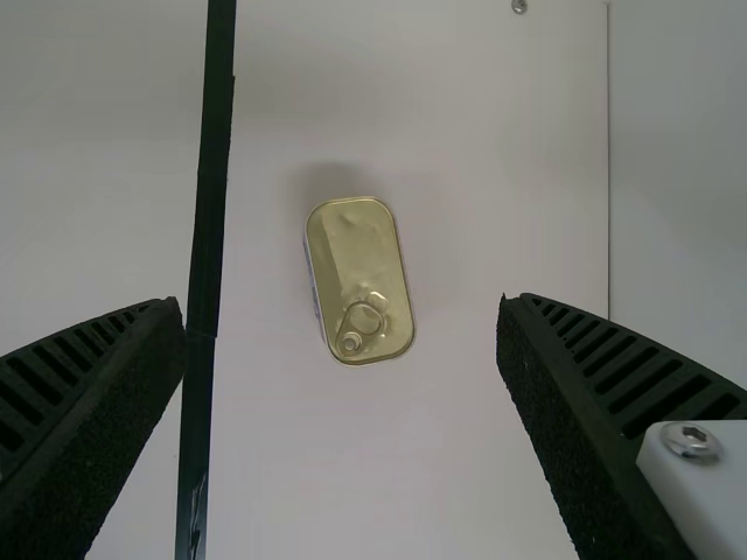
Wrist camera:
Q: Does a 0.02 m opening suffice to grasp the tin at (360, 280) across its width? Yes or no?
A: No.
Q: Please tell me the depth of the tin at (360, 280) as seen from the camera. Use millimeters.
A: Around 275 mm.
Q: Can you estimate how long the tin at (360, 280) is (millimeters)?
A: I'd say 99 mm.
